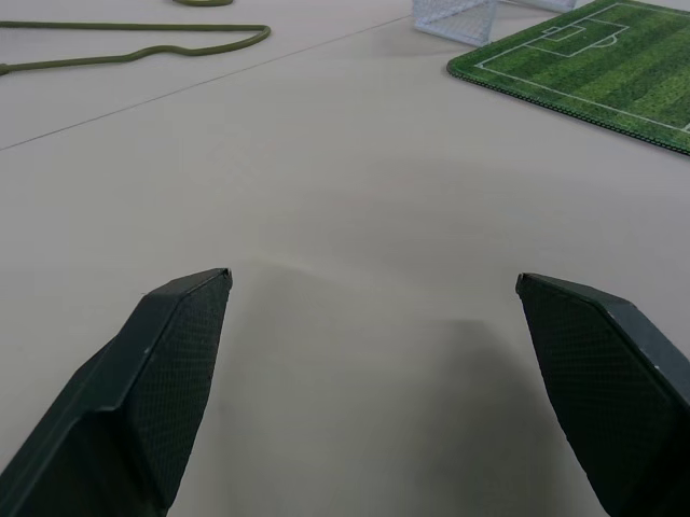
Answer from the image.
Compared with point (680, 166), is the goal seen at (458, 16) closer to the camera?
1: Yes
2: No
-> 2
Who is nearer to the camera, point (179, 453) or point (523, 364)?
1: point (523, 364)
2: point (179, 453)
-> 2
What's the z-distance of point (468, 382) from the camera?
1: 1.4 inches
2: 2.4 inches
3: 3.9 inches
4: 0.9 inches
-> 3
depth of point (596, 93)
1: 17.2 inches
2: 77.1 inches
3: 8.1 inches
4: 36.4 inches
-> 3
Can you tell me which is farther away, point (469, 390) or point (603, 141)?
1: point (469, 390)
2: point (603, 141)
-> 2
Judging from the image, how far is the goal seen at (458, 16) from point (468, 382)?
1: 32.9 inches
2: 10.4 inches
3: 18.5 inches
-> 2
